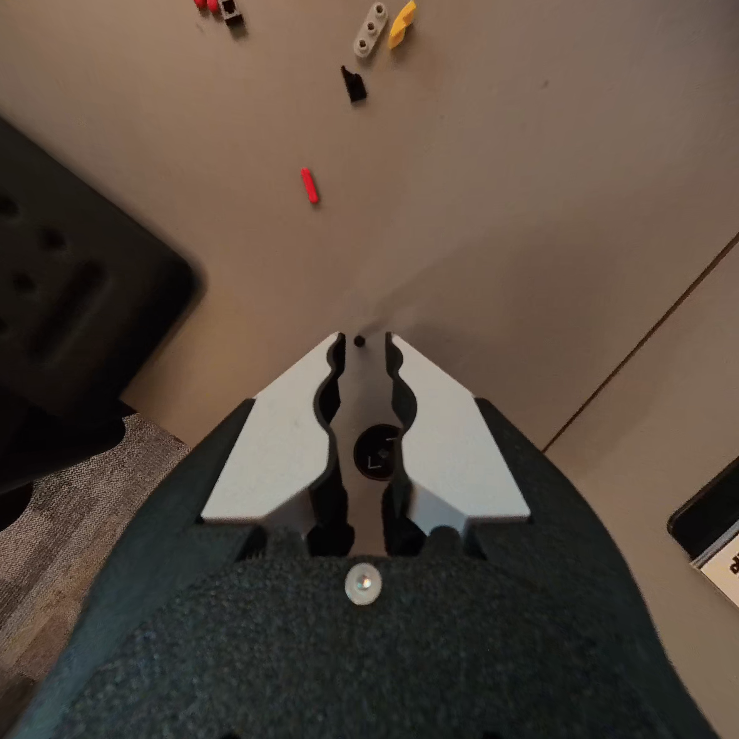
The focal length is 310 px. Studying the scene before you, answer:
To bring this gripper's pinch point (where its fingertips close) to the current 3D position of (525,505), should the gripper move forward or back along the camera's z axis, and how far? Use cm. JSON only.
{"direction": "back", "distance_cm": 8.7}

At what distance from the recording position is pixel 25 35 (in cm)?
13.7

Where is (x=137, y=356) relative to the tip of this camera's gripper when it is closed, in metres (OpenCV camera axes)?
(-0.115, 0.009, 0.003)

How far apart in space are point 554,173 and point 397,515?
20.7cm

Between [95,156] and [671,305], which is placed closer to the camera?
[95,156]

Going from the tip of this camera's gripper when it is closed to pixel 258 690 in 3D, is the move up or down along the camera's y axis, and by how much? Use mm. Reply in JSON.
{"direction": "down", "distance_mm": 56}

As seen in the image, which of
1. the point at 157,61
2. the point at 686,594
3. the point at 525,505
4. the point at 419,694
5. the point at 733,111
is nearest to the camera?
the point at 419,694

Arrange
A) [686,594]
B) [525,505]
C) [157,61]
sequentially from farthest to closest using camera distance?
1. [686,594]
2. [157,61]
3. [525,505]

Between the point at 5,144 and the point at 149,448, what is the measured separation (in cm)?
101.3

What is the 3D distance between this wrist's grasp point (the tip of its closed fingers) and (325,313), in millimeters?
31

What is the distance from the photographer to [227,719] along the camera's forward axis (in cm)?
3.7

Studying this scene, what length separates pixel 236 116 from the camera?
0.148 meters

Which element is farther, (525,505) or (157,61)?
(157,61)

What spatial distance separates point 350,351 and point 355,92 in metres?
0.124

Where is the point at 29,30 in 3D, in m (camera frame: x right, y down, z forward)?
(-0.150, -0.150, 0.137)

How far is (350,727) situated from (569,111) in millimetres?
237

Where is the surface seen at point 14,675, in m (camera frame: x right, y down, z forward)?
(-1.161, 0.999, 1.013)

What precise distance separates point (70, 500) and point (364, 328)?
1.256 meters

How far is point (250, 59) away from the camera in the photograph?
0.145 meters

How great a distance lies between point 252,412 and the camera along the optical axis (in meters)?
0.090

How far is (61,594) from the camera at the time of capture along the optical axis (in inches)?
38.87

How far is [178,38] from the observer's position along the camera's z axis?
5.57 inches

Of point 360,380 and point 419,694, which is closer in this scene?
point 419,694

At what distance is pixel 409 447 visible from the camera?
78mm

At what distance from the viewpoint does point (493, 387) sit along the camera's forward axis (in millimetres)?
180

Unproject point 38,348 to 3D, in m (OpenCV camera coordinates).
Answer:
(-0.152, -0.009, 0.142)

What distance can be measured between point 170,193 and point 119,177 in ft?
0.078
